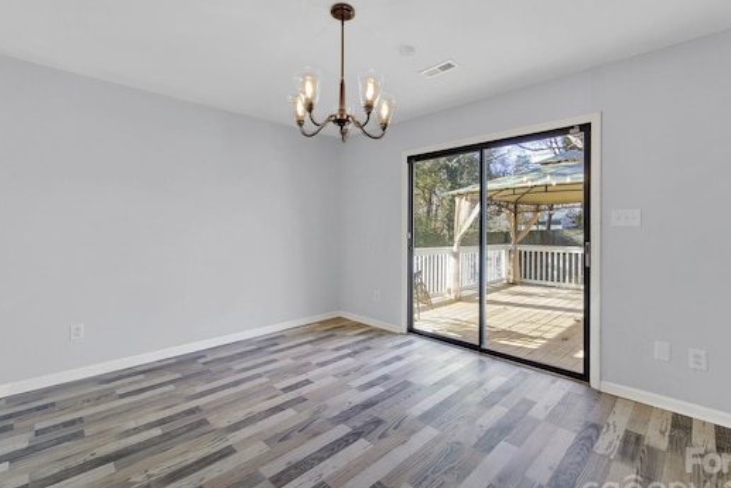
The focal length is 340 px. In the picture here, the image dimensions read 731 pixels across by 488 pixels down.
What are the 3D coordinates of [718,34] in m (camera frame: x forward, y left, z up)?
(2.09, -2.32, 1.38)

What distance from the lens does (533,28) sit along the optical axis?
2.14m

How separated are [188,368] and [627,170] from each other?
4005mm

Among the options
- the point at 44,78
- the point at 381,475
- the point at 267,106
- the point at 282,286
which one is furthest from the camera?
the point at 282,286

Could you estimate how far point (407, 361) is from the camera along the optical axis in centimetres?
330

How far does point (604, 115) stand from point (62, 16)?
380cm

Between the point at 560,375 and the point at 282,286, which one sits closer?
the point at 560,375

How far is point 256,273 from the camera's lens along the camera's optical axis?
13.4 ft

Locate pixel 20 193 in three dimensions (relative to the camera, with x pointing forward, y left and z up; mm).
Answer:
(2753, 2656, 406)

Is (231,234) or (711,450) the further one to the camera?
(231,234)

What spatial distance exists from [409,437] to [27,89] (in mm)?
3806

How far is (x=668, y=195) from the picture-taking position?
2.33 meters

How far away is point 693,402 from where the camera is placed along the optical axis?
2275 mm

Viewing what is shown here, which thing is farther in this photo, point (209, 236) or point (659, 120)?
point (209, 236)

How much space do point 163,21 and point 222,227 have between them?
206 cm

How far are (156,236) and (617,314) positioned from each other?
4064mm

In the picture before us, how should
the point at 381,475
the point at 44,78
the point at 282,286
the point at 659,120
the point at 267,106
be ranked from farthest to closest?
the point at 282,286, the point at 267,106, the point at 44,78, the point at 659,120, the point at 381,475

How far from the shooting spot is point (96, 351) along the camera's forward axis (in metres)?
3.11

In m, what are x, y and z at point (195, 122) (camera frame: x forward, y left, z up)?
(3.57, 1.74, 1.27)

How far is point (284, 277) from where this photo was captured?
435cm

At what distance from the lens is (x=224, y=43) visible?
7.91 ft

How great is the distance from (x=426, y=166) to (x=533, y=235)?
1.41 meters

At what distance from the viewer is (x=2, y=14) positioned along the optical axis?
7.04ft
